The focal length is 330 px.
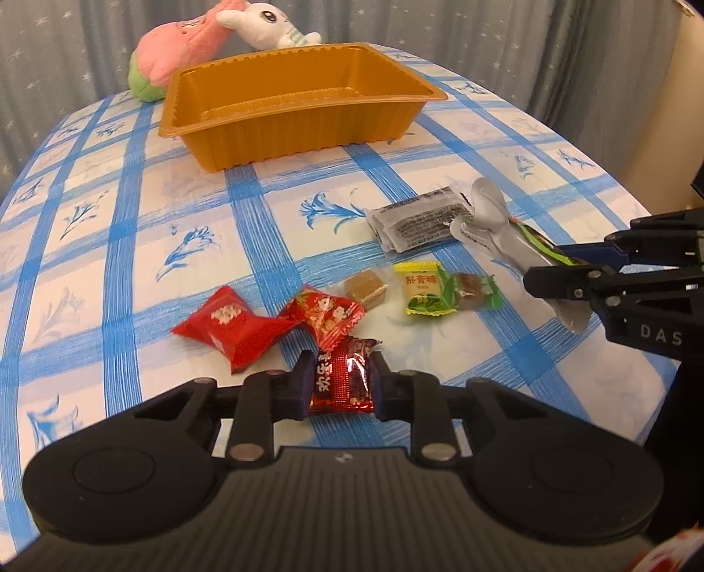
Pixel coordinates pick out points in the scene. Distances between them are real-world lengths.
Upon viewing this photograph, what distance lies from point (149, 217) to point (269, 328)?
175mm

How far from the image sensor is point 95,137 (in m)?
0.359

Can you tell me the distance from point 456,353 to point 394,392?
0.095 m

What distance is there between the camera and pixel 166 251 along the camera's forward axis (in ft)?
0.721

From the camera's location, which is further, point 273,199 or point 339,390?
point 273,199

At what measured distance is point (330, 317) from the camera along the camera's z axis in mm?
168

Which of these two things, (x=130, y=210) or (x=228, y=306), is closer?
(x=228, y=306)

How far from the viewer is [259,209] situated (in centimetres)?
25.1

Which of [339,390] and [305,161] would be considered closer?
[339,390]

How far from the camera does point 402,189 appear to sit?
0.893 feet

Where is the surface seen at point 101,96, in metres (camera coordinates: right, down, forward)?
(-0.555, -0.419, 0.511)

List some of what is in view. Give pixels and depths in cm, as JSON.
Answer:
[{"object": "dark red foil candy", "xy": [340, 380], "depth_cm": 14.4}, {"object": "table", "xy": [131, 247], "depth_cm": 22.2}]

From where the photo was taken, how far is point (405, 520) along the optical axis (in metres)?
0.042

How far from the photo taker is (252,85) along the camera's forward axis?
1.204ft

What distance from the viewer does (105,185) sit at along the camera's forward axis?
10.85 inches

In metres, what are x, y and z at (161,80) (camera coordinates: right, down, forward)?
(-0.262, -0.285, 0.355)

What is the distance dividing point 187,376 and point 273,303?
68 mm

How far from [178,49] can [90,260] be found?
367 mm
